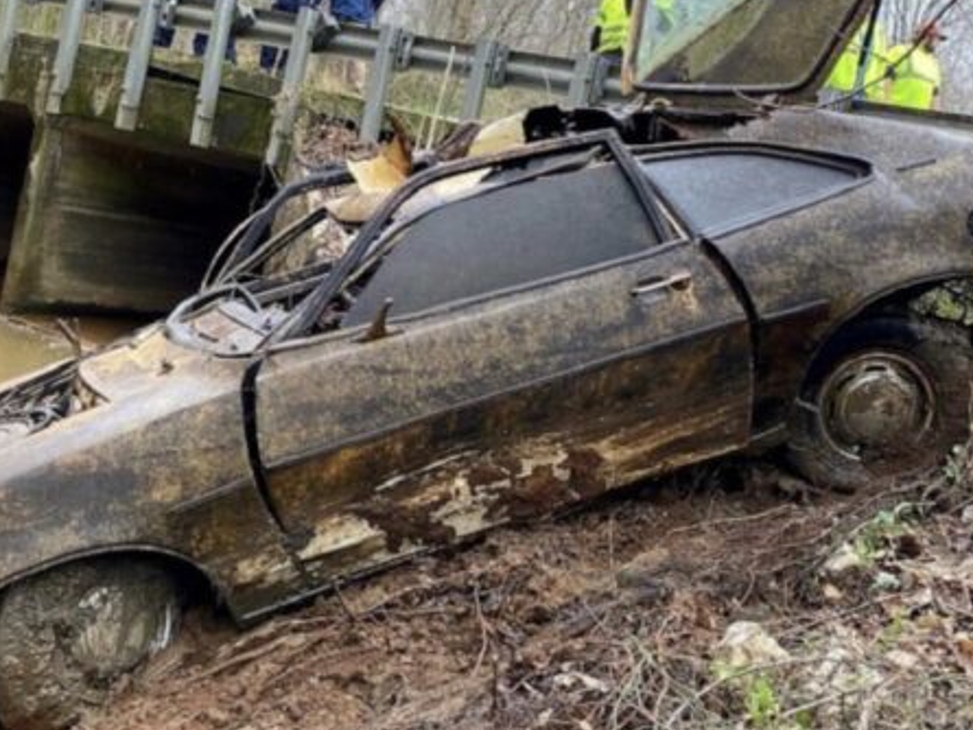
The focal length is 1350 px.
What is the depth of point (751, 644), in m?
3.754
